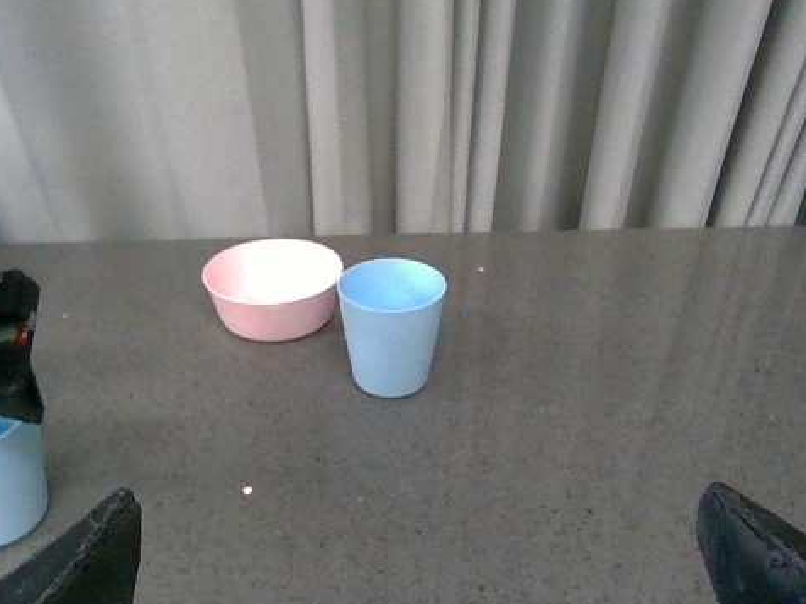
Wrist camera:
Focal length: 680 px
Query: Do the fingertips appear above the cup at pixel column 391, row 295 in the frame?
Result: No.
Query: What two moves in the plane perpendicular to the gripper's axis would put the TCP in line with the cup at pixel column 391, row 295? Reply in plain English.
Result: To center the cup at pixel column 391, row 295 on the tool axis, the gripper moves 1.4 centimeters right and 14.7 centimeters down.
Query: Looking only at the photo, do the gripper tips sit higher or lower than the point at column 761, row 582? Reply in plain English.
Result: In the photo, the gripper tips appear higher than the point at column 761, row 582.
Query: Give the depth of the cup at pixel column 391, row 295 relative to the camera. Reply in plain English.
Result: The cup at pixel column 391, row 295 lies at roughly 50.9 centimeters from the camera.
